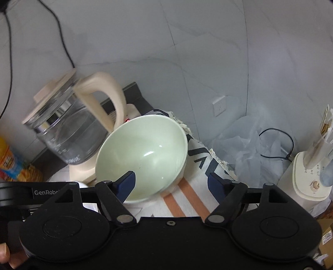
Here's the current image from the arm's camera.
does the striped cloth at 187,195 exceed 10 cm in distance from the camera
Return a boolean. true
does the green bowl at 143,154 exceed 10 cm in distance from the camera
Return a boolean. true
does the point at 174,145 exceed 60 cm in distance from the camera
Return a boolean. false
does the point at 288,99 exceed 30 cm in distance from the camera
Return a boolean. true
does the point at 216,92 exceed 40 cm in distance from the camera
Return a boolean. true
